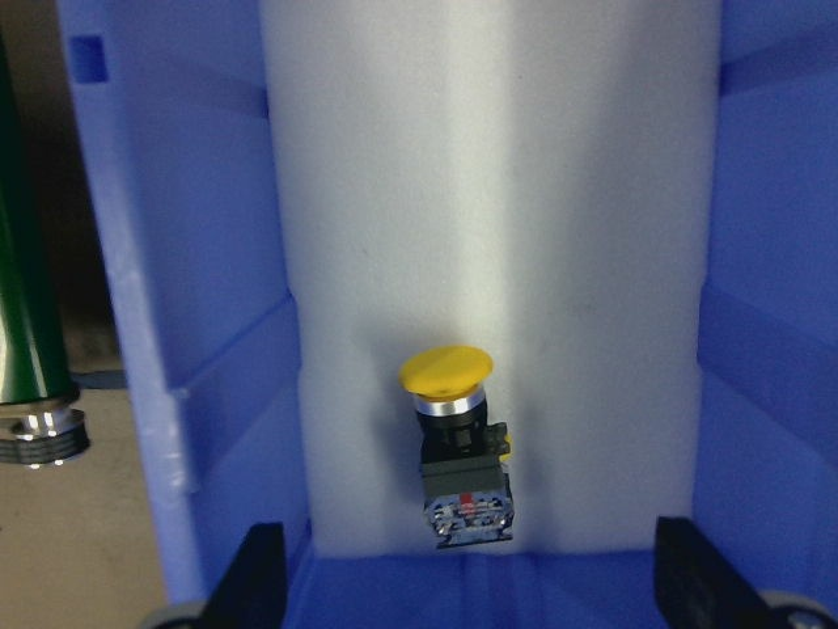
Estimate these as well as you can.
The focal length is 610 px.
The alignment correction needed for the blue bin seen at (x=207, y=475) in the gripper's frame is 0.08 m left and 0.00 m up.
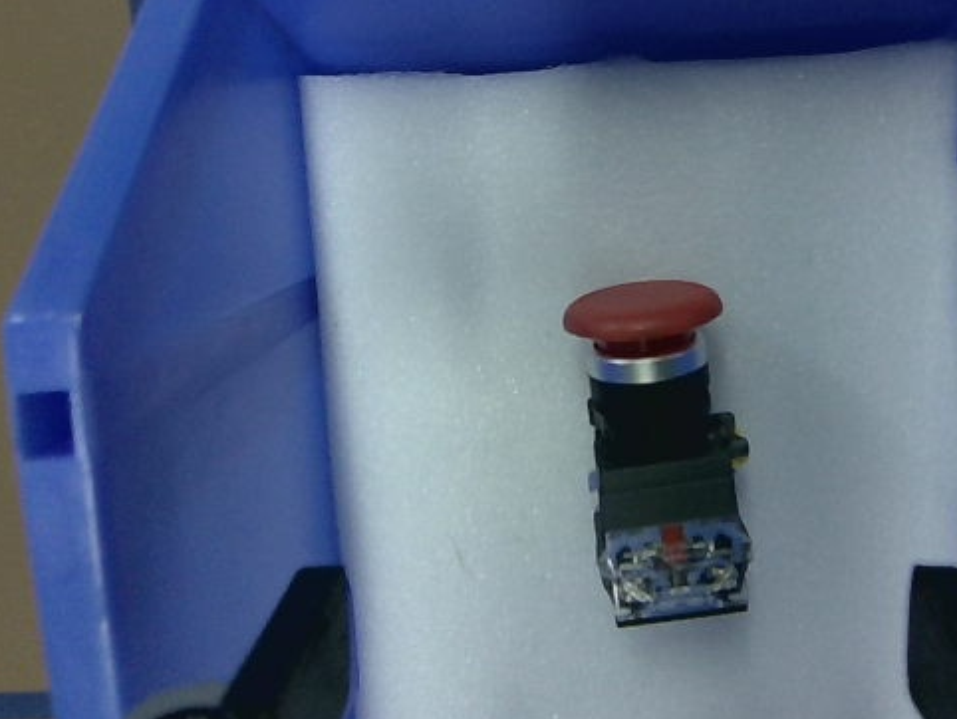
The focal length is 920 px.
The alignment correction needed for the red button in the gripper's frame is 0.01 m right and 0.04 m up.
